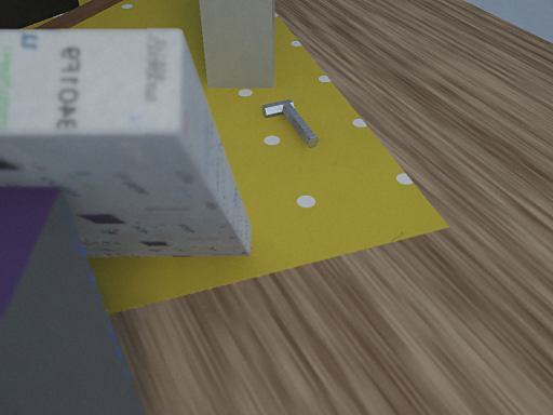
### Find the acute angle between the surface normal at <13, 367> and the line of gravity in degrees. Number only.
90

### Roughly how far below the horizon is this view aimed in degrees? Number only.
42

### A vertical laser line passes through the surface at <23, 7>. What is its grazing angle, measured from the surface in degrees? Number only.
0

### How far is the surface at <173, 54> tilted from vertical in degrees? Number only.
52

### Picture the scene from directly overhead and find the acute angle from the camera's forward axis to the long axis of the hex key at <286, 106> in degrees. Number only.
22

